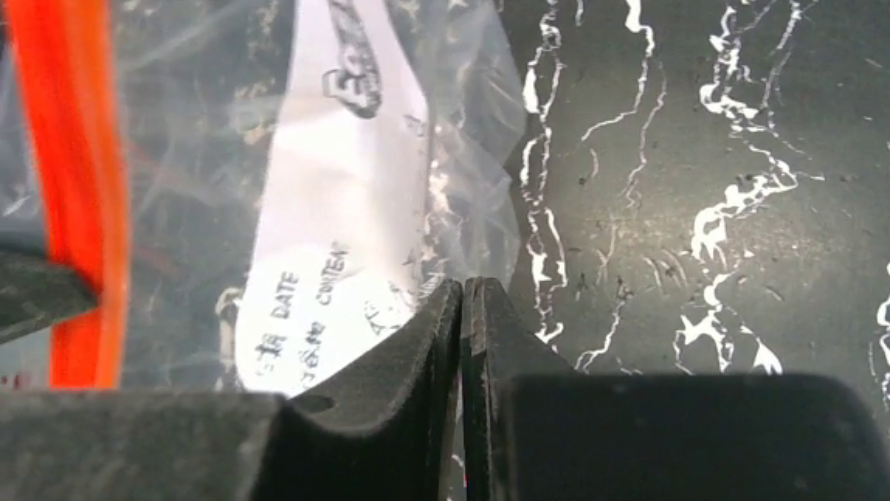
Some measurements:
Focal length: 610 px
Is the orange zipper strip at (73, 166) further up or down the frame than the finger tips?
up

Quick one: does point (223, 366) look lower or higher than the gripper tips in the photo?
lower

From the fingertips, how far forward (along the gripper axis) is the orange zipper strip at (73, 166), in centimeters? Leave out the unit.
1.0

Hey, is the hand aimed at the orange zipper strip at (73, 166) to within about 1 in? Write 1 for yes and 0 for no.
0

